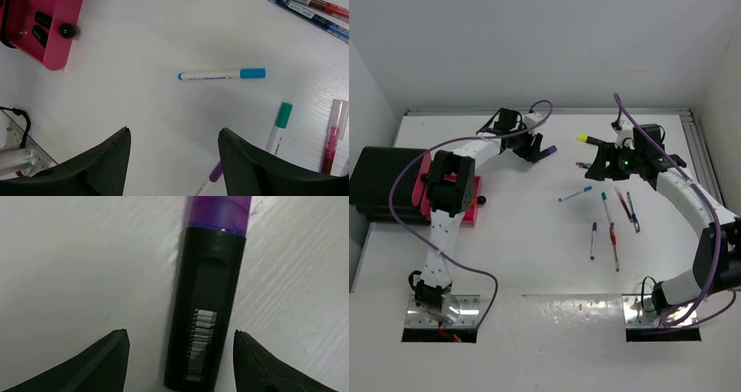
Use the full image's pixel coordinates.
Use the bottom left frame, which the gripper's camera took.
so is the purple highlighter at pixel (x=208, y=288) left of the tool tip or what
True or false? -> False.
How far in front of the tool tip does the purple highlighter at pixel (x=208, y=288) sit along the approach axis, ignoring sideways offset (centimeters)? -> Roughly 1.6cm.
